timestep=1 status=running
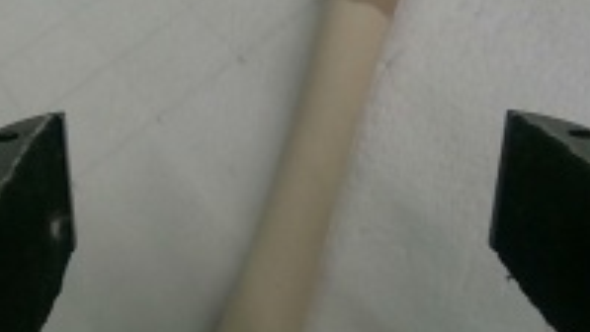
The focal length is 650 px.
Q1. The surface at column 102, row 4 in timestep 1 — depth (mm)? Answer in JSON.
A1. {"result_mm": 157}

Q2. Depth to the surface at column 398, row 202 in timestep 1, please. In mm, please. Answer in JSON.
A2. {"result_mm": 133}

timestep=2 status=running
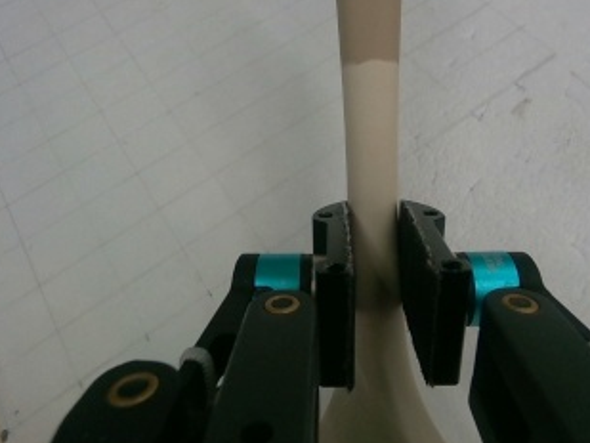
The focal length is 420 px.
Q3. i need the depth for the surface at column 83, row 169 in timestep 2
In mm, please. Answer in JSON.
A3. {"result_mm": 173}

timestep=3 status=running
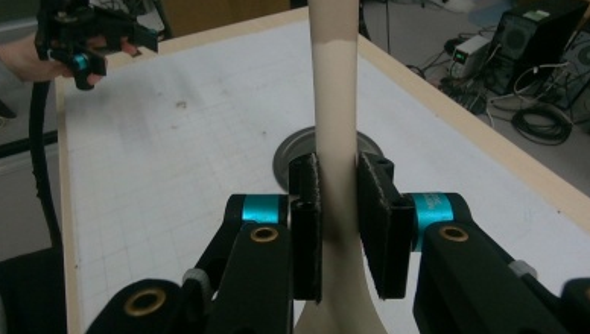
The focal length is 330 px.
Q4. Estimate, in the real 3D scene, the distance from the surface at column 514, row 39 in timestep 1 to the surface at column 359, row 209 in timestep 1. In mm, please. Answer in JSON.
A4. {"result_mm": 53}

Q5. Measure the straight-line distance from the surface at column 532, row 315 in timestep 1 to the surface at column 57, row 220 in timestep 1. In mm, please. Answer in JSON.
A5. {"result_mm": 85}

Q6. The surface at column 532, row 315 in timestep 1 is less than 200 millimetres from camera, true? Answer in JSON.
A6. {"result": true}

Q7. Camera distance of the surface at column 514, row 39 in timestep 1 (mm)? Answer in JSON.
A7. {"result_mm": 147}

